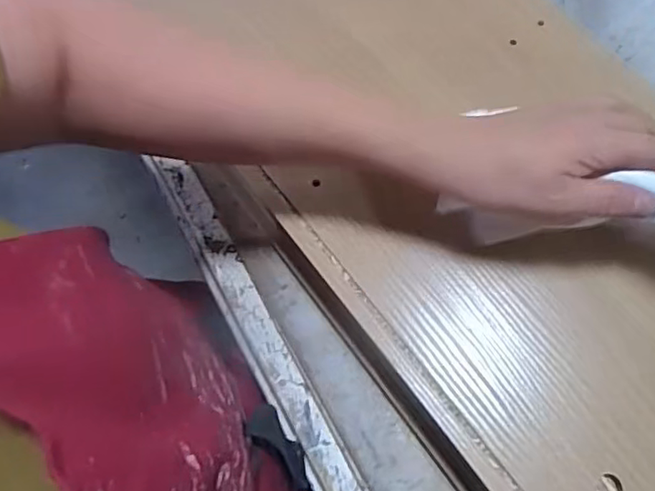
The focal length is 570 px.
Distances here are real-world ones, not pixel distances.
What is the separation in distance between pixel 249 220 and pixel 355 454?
193mm

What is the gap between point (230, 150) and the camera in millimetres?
318

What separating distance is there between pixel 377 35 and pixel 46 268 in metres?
0.32

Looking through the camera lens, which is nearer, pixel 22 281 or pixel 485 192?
pixel 22 281

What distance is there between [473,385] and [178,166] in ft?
1.04

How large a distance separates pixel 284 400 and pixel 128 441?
0.23 meters

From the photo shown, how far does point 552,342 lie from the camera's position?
34.6 cm

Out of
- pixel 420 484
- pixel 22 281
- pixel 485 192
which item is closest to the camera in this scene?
pixel 22 281

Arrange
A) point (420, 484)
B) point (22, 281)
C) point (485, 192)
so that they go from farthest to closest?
point (420, 484) > point (485, 192) > point (22, 281)

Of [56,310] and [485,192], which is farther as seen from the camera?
[485,192]

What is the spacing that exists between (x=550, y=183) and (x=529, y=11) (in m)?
0.22

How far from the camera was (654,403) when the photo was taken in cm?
32.2

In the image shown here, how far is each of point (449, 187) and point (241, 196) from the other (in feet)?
0.76

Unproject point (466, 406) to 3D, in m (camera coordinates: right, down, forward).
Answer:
(0.087, 0.094, 0.347)

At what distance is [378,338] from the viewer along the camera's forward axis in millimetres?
371

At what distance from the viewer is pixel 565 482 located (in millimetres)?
324

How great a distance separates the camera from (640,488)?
313 millimetres

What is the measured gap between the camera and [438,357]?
1.174 ft

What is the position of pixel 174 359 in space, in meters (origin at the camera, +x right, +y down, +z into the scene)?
(-0.066, 0.049, 0.296)

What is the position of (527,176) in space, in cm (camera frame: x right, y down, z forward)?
(10.4, -3.5, 27.7)

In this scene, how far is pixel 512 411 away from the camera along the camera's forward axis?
1.119 feet

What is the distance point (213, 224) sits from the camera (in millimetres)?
503

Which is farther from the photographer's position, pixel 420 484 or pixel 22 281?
pixel 420 484
